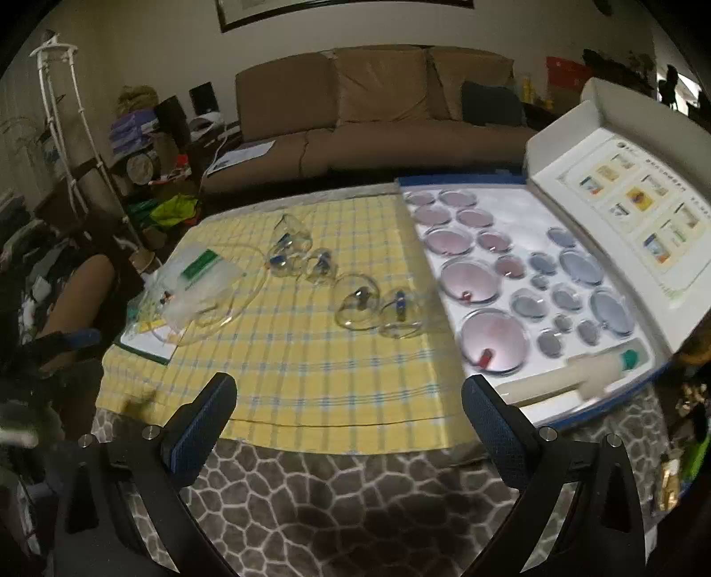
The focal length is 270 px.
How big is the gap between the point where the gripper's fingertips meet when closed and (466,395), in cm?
5.6

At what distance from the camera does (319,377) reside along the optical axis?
31.4 centimetres

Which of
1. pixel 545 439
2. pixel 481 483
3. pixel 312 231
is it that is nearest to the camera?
pixel 545 439

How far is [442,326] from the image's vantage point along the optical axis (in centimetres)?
24.2

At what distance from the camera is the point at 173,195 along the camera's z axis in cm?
119.7

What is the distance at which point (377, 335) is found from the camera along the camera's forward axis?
13.67 inches

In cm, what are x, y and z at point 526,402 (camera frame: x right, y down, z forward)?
(13.9, 8.5, 16.9)

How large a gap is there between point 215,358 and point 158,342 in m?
0.142

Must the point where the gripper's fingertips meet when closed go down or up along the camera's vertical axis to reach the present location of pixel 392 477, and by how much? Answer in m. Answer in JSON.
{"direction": "down", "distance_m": 0.143}

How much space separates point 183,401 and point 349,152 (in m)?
1.048

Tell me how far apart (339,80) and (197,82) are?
100.8cm

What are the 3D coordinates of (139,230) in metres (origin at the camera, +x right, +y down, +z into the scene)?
(-1.150, -0.351, 1.145)

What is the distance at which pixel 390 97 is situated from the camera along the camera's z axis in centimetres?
119.5

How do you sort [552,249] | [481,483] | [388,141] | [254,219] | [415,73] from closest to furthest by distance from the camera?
[481,483]
[552,249]
[254,219]
[388,141]
[415,73]

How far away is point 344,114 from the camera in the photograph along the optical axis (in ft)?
4.154

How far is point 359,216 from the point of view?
1.826 feet

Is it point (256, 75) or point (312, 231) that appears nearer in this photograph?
point (312, 231)

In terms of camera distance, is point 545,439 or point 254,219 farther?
point 254,219

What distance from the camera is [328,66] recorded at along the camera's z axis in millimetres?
1160

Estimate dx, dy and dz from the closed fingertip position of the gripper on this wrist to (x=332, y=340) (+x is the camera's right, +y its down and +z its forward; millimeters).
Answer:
(-23, 23, 223)

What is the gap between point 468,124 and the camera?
1.139 metres

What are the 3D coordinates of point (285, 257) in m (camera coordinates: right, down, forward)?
(-0.109, -0.063, 0.457)

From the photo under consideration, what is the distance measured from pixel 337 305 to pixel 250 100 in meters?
1.622

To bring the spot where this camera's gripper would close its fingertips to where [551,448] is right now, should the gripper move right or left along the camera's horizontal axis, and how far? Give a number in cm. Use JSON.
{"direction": "right", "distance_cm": 5.6}

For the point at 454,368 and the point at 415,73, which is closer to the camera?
the point at 454,368

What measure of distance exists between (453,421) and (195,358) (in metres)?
0.355

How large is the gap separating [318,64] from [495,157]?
110.9 cm
